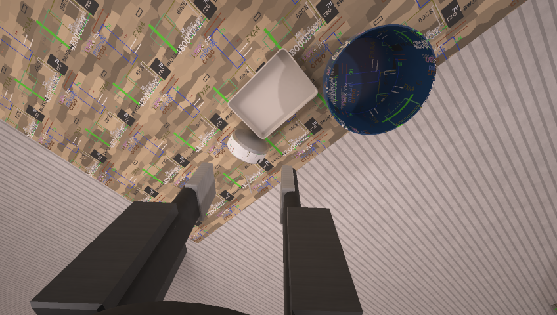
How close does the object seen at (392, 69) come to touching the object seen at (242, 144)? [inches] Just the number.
5.9
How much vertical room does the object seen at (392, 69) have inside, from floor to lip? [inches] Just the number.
3.9
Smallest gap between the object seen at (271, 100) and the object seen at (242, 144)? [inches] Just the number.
0.2
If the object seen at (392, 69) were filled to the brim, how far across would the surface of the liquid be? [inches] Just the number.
6.2
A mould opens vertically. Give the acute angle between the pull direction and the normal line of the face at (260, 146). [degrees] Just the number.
90
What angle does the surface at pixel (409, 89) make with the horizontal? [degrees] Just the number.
85
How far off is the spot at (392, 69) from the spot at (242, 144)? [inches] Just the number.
12.7
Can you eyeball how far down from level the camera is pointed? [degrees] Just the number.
61
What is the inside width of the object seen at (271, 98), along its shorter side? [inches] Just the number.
4.1
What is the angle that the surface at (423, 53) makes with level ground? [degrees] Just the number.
88
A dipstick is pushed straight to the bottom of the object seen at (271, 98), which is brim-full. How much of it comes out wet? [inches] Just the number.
0.9
